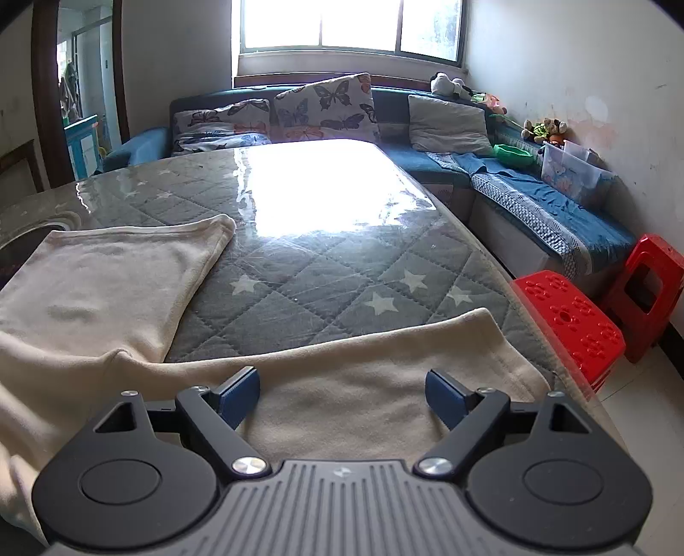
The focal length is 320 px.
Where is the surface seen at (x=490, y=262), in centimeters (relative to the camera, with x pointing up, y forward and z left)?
(3.2, 26.6, -13.5)

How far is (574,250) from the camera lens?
96.8cm

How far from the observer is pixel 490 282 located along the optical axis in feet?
0.796

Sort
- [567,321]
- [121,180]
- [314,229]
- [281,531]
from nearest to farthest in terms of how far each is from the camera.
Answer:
1. [281,531]
2. [314,229]
3. [121,180]
4. [567,321]

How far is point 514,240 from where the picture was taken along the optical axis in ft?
4.206

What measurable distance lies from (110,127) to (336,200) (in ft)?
14.348

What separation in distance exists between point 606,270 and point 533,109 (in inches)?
55.67

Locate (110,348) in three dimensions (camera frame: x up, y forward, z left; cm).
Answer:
(-3.3, 16.4, 15.1)

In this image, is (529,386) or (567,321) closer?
(529,386)

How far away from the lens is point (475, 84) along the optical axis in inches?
86.73

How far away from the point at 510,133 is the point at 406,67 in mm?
1130

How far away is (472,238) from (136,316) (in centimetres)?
30.5

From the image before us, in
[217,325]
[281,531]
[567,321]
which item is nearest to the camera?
[281,531]

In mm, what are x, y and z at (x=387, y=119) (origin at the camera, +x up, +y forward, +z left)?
(1171, 1838, -294)

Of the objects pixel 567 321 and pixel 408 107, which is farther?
pixel 408 107

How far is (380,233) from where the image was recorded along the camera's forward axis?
0.955ft

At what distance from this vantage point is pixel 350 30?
200.2cm

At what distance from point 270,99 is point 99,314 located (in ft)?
6.300

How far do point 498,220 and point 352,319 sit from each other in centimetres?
144.4

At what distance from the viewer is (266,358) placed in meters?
0.166

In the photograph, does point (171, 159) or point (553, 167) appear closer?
point (171, 159)

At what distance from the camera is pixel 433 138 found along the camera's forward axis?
69.95 inches

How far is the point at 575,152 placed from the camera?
1.247m
